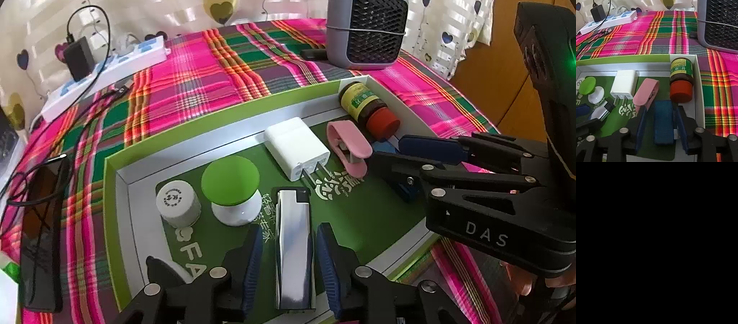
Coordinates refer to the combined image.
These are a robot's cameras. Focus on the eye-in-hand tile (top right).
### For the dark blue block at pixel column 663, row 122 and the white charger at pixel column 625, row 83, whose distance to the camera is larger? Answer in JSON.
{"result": "white charger"}

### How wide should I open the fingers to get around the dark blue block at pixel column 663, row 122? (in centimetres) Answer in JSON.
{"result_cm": 2.1}

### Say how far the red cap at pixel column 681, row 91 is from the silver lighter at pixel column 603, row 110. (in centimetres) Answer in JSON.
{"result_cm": 10.7}

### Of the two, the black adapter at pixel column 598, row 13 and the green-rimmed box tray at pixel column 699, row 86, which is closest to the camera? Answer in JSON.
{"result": "green-rimmed box tray"}

